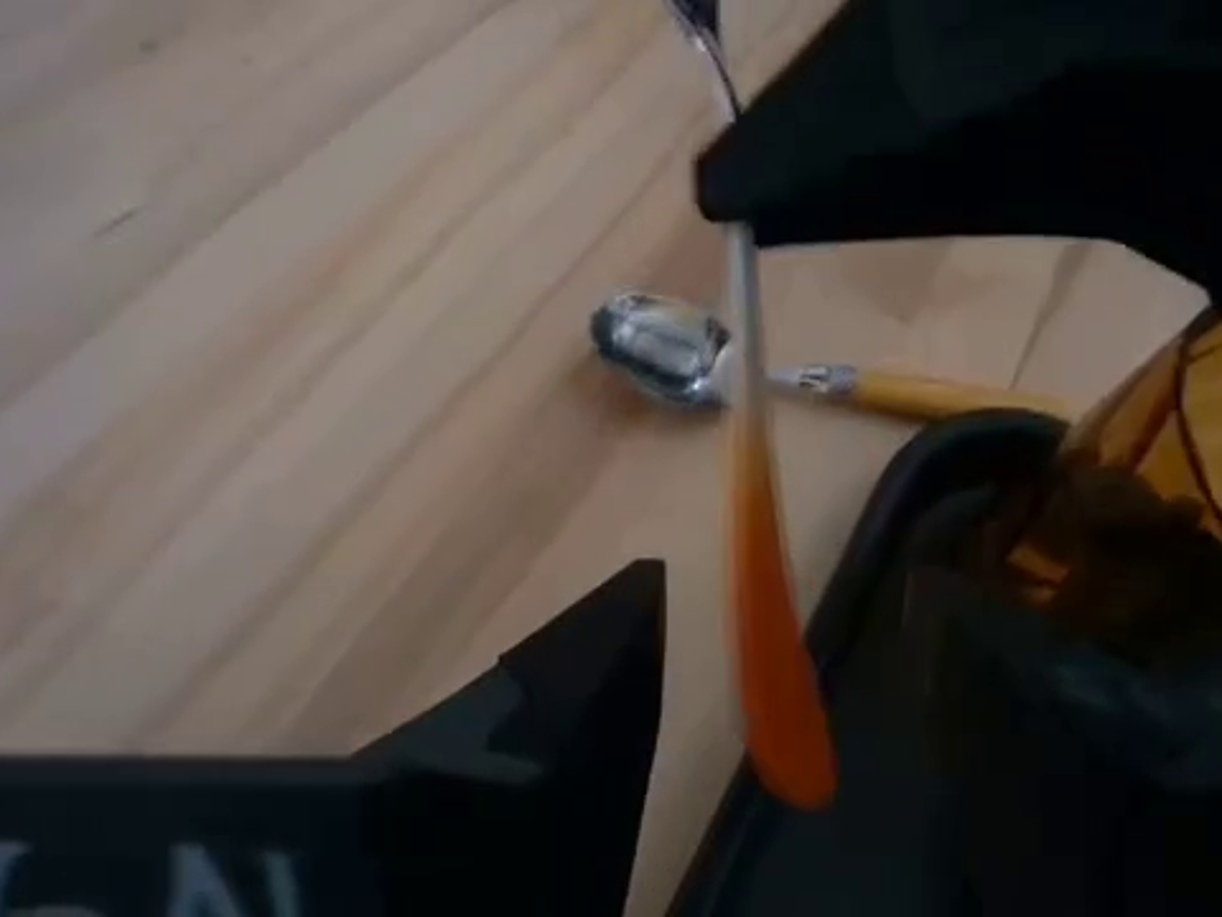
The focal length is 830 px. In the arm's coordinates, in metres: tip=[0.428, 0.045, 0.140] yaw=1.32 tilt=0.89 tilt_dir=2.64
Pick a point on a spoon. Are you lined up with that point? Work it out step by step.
Spoon: at (665, 345)
Going straight down, the gripper lands at: (613, 771)
Gap right in the picture ≈ 0.004 m
Gap up in the picture ≈ 0.125 m
Picture right, in the arm's axes = (cos(yaw), sin(yaw)) = (cos(1.32), sin(1.32)) = (0.248, 0.969)
Picture up, in the arm's axes = (-sin(yaw), cos(yaw)) = (-0.969, 0.248)
Move = gap right × picture right + gap up × picture up = 0.004 × (0.248, 0.969) + 0.125 × (-0.969, 0.248) = (-0.120, 0.035) m
New position = tip + move = (0.428, 0.045) + (-0.120, 0.035) = (0.308, 0.080) m
Distance to move = √((-0.120)² + 0.035²) = 0.125 m
Lined up (within 0.02 m)? 0.125 ≥ 0.02, so no
